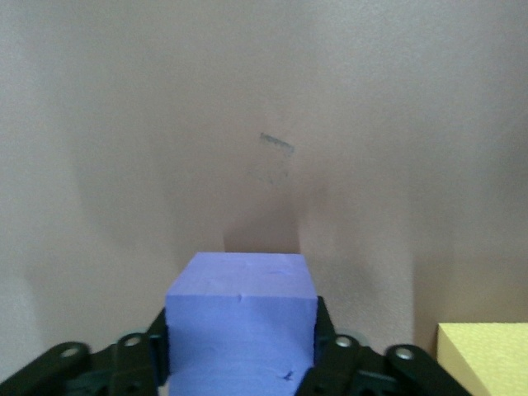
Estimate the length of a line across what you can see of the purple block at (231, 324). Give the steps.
True size: about 5.7 cm
Opposite edges: (167, 324), (314, 324)
Size in the image = 314 - 167 = 147 px
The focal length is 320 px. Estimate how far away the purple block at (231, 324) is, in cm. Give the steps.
Distance from the camera = focal length * true size / size in the image = 320 * 5.7 / 147 = 12.4 cm
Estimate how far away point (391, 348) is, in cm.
11.2
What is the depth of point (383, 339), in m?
0.189
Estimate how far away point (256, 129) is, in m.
0.173
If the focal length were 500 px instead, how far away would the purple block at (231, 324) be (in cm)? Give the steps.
Distance from the camera = focal length * true size / size in the image = 500 * 5.7 / 147 = 19.4 cm
